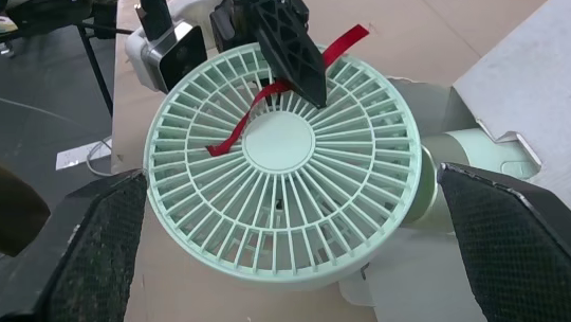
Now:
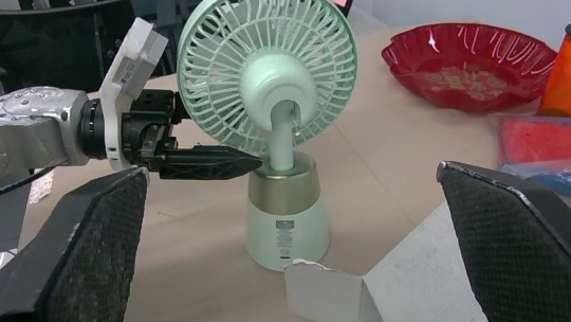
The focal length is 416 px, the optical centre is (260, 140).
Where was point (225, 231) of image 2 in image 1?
hidden
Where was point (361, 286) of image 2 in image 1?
[450, 96]
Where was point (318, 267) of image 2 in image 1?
[409, 80]
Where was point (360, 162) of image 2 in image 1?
[436, 16]
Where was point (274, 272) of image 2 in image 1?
hidden
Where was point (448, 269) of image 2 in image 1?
[549, 56]
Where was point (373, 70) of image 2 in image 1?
out of view
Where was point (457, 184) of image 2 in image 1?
on the gripper
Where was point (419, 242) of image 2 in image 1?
[517, 40]
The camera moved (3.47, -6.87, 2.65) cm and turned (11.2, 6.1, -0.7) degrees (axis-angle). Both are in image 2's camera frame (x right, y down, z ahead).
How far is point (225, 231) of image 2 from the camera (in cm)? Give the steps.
In image 1: hidden, so can't triangulate
Depth ≈ 41.4 cm
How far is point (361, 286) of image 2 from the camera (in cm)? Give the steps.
In image 1: (450, 96)
Lens distortion: small
Corrected for the turn = (450, 96) rotated by (-11.2, -6.1, 0.7) degrees = (399, 180)
Disparity in y = 180 − 286 = -106 px
Pixels from centre = 180 − 140 = 40 px
Depth = (focal length × move down − pixels from centre × move ahead) / disparity = (416 × (-6.87) − 40 × 2.65) / (-106) = (-2857.92 − 106) / (-106) = -2963.92 / (-106) = 28.0 cm
